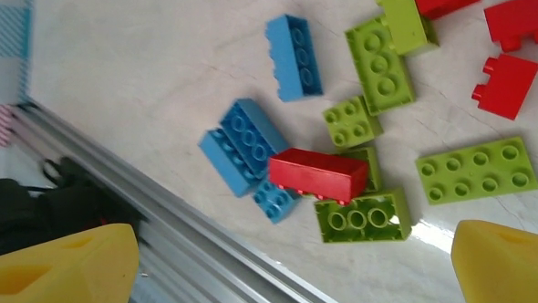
I want a half-size crop that excludes the lime brick at pixel (489, 169). Which half do I discard, right or left?
A. right
B. left
A
Sliding the lime brick at pixel (489, 169) straight sideways out of the frame, which way is the shorter trip, right or left?
A. right
B. left
A
